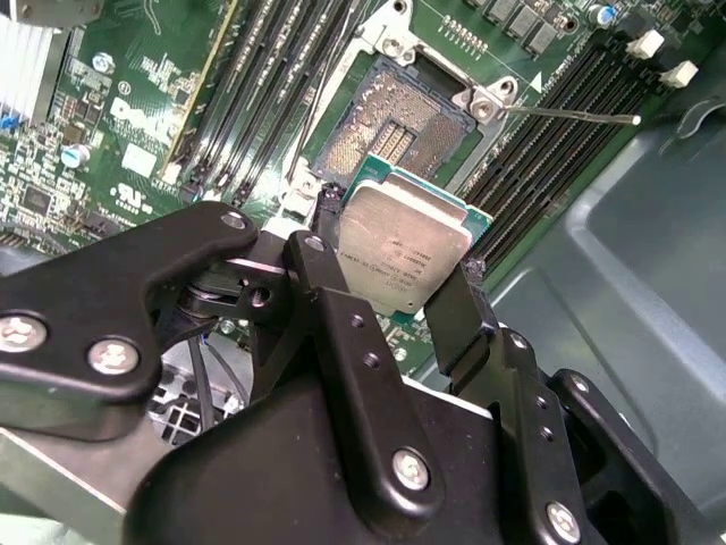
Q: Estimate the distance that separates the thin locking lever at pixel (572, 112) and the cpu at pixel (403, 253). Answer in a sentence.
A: It's about 7.4 cm.
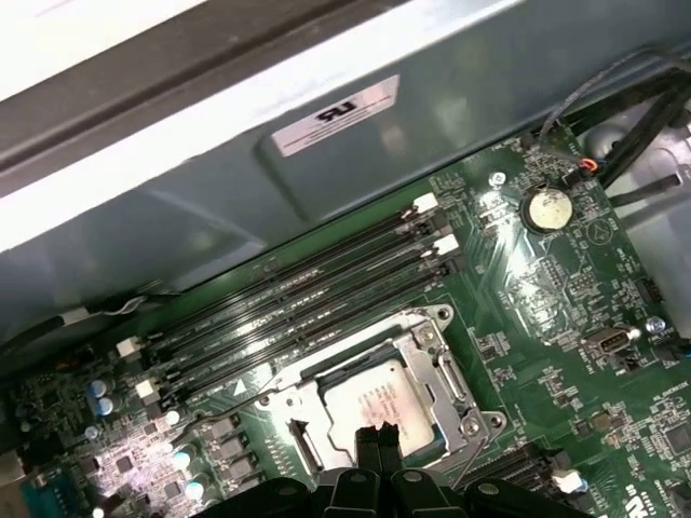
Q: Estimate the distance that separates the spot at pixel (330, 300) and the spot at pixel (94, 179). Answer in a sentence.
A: It's about 15.0 cm.
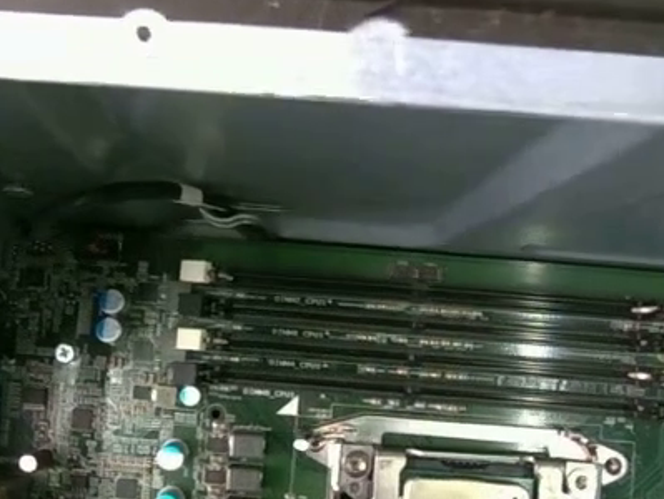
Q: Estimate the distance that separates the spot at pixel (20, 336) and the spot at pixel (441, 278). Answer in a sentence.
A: It's about 13.6 cm.
